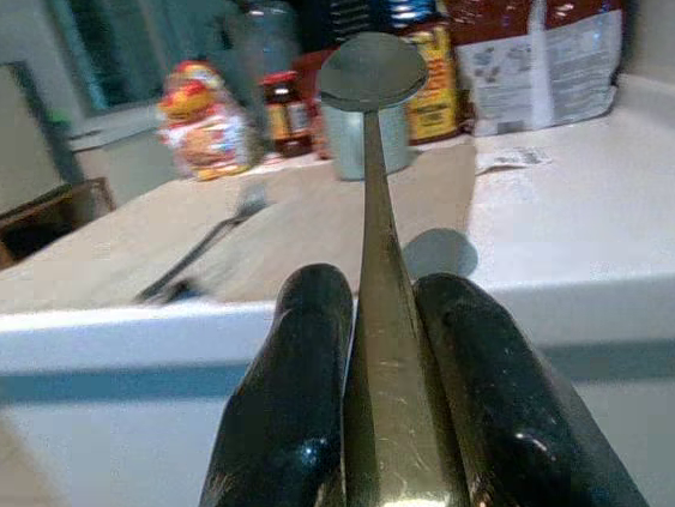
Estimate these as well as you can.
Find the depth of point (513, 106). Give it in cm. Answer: 50.5 cm
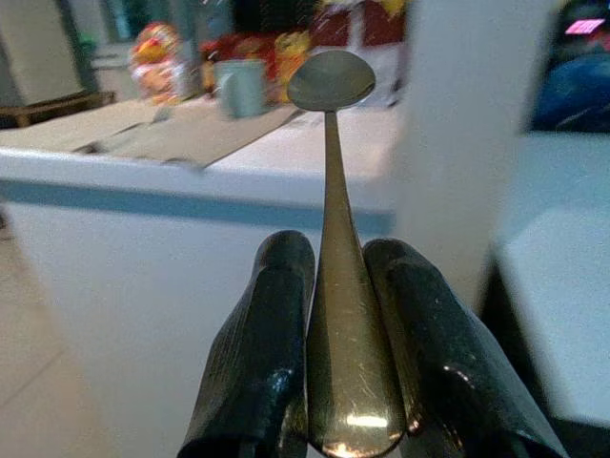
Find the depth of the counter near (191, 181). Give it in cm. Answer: 41.1 cm
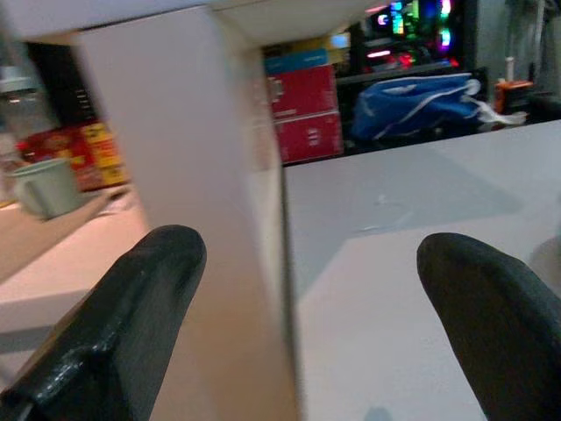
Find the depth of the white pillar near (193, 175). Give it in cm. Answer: 26.5 cm
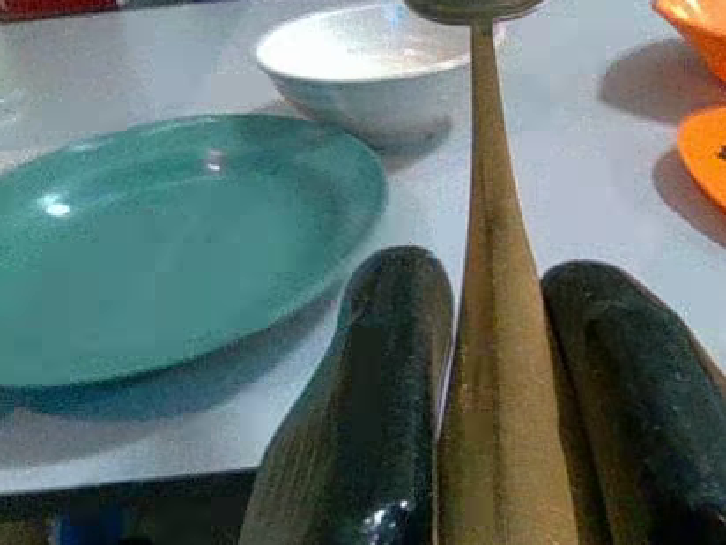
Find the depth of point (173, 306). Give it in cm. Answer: 31.1 cm
